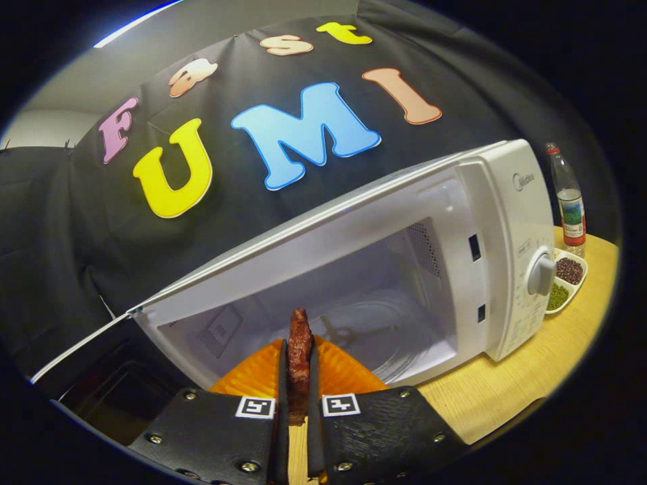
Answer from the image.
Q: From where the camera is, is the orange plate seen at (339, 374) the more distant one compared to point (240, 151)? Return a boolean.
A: false
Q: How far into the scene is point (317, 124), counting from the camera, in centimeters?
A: 49.5 cm
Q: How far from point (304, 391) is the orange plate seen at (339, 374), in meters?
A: 0.019 m
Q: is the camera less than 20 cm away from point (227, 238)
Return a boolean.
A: false
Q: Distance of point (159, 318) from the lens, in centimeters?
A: 13.3 cm
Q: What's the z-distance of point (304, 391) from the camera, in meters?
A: 0.081 m
